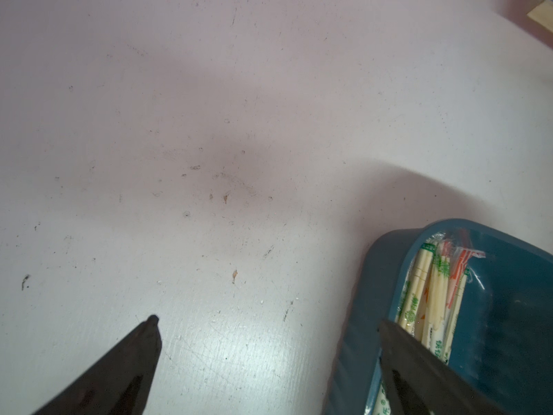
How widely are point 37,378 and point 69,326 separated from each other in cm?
3.9

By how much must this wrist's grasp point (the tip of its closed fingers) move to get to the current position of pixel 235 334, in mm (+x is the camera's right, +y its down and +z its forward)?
(-29, 50, 97)

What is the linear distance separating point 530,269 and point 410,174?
0.11 m

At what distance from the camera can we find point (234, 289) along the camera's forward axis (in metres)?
0.19

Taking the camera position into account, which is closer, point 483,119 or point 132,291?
point 132,291

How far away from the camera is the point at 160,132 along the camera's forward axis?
187 mm

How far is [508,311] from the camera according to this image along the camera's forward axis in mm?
230

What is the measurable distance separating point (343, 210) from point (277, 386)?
0.503ft

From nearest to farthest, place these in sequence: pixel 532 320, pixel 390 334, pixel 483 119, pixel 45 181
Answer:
pixel 390 334
pixel 45 181
pixel 532 320
pixel 483 119

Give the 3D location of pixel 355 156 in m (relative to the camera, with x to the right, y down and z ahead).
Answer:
(0.073, -0.045, 0.222)

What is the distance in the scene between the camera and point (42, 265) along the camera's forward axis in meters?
0.17

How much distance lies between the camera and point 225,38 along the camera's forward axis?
0.662 feet

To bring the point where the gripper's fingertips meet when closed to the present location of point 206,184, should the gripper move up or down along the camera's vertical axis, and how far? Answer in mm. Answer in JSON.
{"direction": "up", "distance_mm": 67}

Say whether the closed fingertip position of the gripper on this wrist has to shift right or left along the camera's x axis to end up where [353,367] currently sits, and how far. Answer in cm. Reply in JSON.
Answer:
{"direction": "right", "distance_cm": 6.4}

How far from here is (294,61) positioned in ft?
0.70

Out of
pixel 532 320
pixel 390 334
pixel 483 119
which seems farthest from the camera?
pixel 483 119

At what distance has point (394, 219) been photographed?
0.23m

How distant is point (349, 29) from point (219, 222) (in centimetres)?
21.3

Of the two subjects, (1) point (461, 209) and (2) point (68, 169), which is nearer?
(2) point (68, 169)

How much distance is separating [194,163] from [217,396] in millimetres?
181

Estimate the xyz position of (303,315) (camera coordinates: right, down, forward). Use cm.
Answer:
(2.4, 8.8, 20.6)

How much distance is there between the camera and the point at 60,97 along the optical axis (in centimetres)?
17.3

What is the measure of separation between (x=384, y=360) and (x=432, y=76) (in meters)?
0.26

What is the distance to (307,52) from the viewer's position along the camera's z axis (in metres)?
0.22

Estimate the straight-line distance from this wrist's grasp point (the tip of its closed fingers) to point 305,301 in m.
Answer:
0.12

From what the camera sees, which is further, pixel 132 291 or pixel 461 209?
pixel 461 209

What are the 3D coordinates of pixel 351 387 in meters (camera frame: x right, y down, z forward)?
(0.055, 0.125, 0.176)
